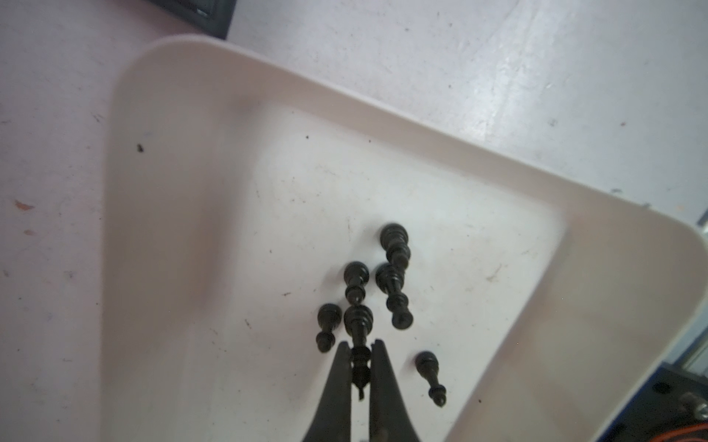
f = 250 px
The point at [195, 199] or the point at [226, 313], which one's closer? The point at [195, 199]
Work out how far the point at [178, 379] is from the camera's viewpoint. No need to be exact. 0.14 meters
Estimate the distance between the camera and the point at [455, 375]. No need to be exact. 0.14 meters
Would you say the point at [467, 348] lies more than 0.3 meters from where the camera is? Nope
